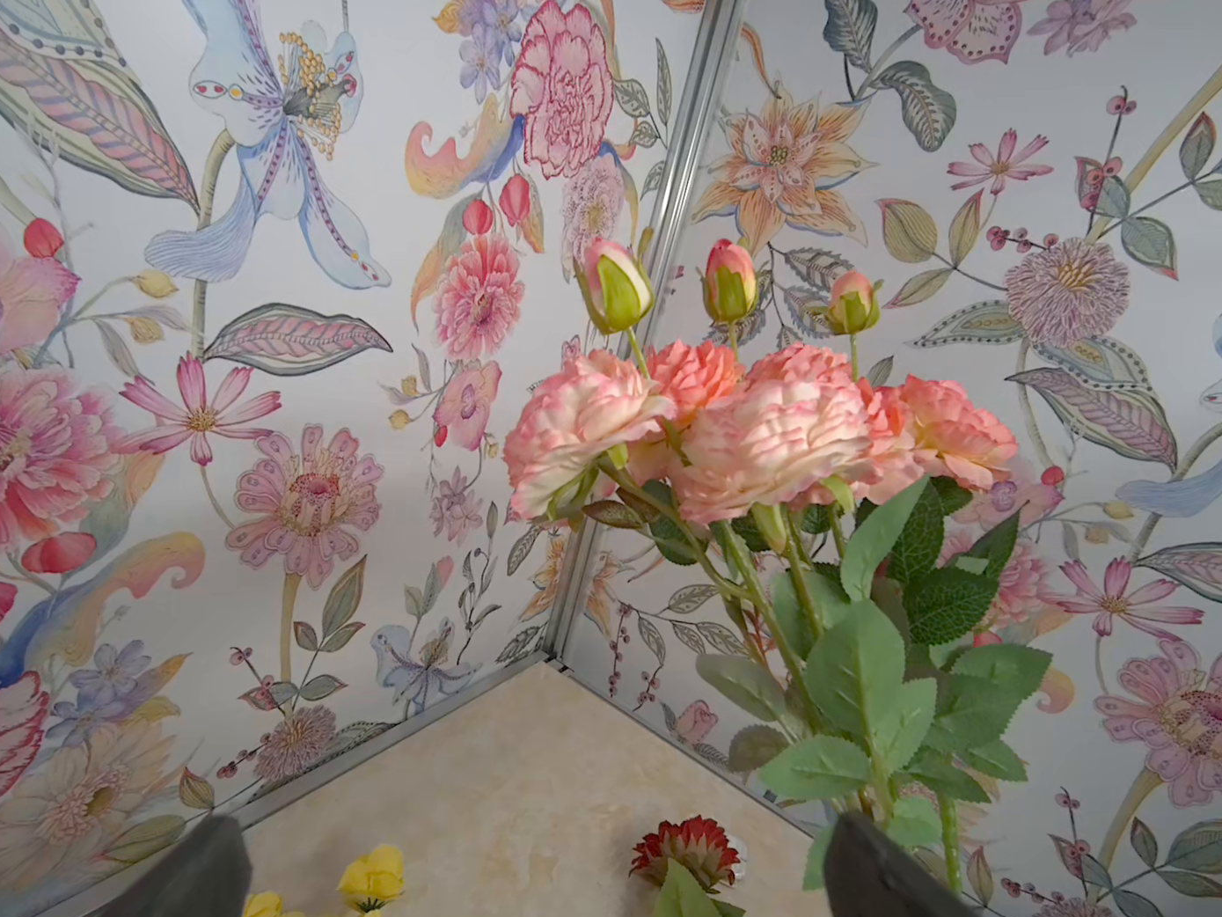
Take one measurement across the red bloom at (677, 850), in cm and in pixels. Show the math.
True span ≈ 10.4 cm
Endpoints: (636, 847), (740, 856)
Apparent span = √((740 − 636)² + (856 − 847)²) = 104 px
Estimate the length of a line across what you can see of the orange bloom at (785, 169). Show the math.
True span ≈ 17.8 cm
Endpoints: (711, 167), (858, 171)
Apparent span = √((858 − 711)² + (171 − 167)²) = 147 px
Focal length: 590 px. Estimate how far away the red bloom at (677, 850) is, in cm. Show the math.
Distance from the camera = focal length × true span ÷ apparent span = 590 × 10.4 ÷ 104 = 59.0 cm
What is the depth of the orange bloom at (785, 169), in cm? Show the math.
Distance from the camera = focal length × true span ÷ apparent span = 590 × 17.8 ÷ 147 = 71.4 cm
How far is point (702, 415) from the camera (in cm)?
22.3
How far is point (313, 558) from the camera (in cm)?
54.9
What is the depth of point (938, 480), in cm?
28.3
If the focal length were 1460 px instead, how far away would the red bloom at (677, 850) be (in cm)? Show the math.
Distance from the camera = focal length × true span ÷ apparent span = 1460 × 10.4 ÷ 104 = 146.0 cm
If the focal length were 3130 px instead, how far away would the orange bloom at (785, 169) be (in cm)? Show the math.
Distance from the camera = focal length × true span ÷ apparent span = 3130 × 17.8 ÷ 147 = 379.0 cm
